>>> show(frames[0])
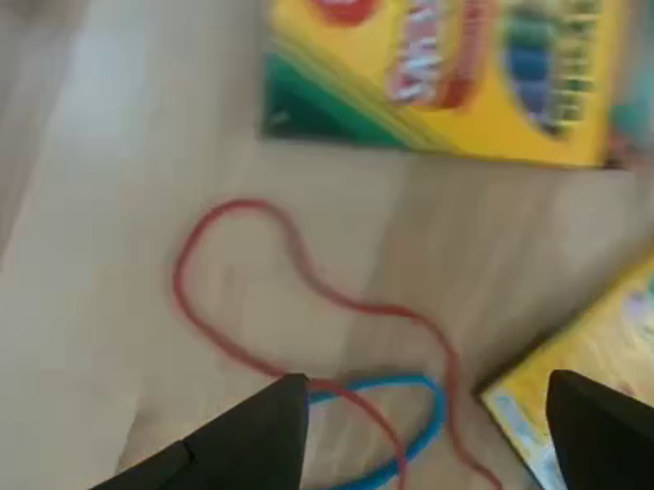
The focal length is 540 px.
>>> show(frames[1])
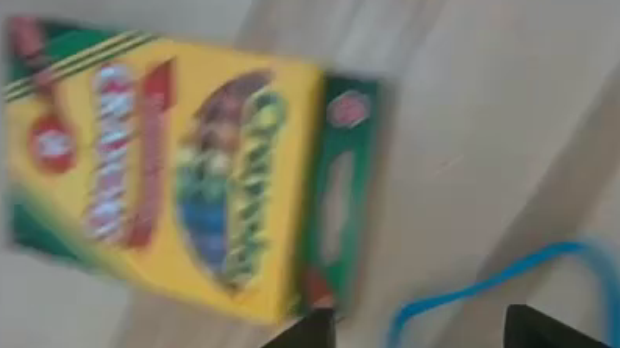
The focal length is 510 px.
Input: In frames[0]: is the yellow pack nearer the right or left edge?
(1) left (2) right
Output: 2
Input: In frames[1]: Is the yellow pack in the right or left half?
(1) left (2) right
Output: 1
